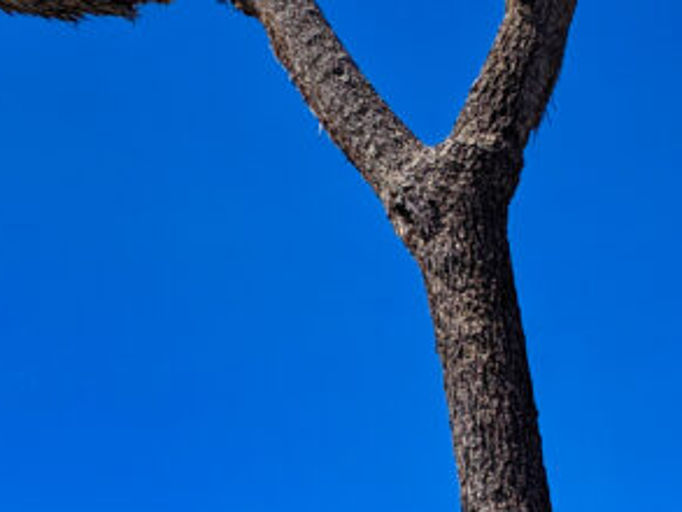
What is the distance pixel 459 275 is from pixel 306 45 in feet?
5.34

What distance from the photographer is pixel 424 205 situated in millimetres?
6406

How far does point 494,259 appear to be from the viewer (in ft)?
20.5

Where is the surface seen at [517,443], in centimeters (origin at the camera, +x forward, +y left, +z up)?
(587, -71, -75)

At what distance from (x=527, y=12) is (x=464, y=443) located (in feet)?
7.85

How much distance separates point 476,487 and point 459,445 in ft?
0.65

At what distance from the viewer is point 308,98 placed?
719cm

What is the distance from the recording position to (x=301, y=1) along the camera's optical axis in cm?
744

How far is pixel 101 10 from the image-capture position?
908 cm

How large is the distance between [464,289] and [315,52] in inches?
63.7

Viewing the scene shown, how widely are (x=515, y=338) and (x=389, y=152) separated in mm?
1112

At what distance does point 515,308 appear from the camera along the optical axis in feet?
20.4

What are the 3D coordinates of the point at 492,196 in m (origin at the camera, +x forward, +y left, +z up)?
(6.46, -0.66, 0.26)

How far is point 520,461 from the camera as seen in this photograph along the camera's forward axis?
5836mm

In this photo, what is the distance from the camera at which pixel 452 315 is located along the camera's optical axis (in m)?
6.15

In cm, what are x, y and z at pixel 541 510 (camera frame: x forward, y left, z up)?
(577, -79, -100)

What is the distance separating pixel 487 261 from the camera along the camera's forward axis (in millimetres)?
6232

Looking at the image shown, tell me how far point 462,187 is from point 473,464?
1250mm
